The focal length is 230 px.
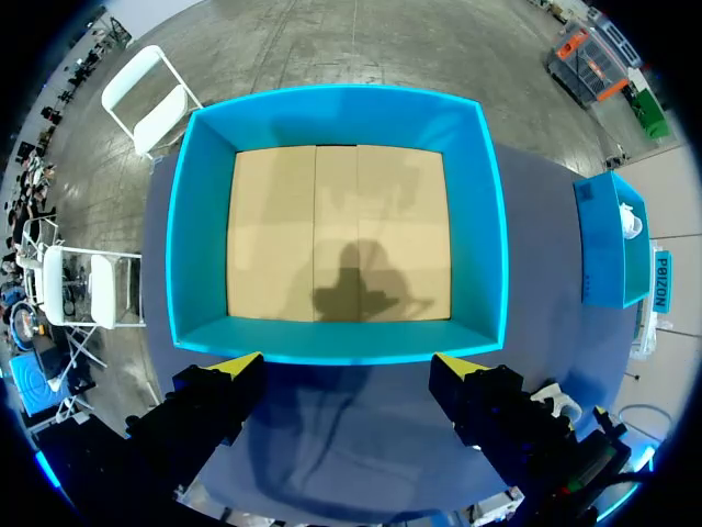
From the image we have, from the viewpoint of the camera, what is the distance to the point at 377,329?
295 mm

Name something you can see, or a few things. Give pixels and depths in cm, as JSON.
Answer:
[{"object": "shoebox", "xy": [341, 110], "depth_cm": 24.5}]

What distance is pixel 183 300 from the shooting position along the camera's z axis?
0.23m

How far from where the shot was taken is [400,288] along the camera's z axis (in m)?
0.34

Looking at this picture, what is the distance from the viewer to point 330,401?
0.34 metres

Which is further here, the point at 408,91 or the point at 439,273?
the point at 439,273

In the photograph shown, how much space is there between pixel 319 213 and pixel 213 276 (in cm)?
18.5

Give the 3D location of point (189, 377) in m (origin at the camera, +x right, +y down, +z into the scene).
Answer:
(-0.059, 0.040, 0.064)

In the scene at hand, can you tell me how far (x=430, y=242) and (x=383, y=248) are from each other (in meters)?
0.07

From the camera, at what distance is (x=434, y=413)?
34.5 centimetres

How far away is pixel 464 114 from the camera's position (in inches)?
8.83

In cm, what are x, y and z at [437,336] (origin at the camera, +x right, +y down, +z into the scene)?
(10.4, 8.0, 25.3)

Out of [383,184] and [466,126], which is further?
[383,184]

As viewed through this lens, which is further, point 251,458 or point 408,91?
point 251,458

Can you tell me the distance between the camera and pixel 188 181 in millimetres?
223

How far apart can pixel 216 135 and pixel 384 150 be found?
0.27m

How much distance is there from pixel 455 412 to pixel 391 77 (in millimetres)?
1705

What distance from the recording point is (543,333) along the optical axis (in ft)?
1.14
